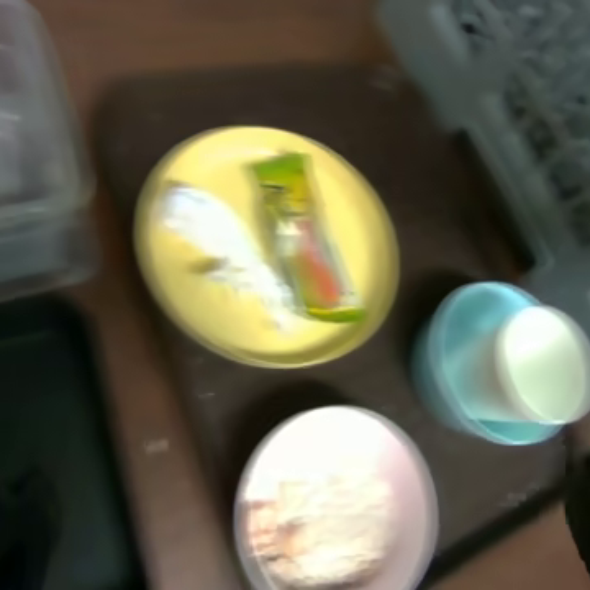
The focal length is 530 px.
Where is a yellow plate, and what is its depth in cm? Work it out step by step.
Location: (225, 320)
Opposite edges: (136, 246), (395, 246)
Span in pixels = 395 - 136 = 259 px
Physical span: about 19.1 cm
Depth = focal length * physical span / span in pixels = 530 * 19.1 / 259 = 39.1 cm
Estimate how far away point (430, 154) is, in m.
0.488
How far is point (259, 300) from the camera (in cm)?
37.8
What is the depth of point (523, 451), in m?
0.423
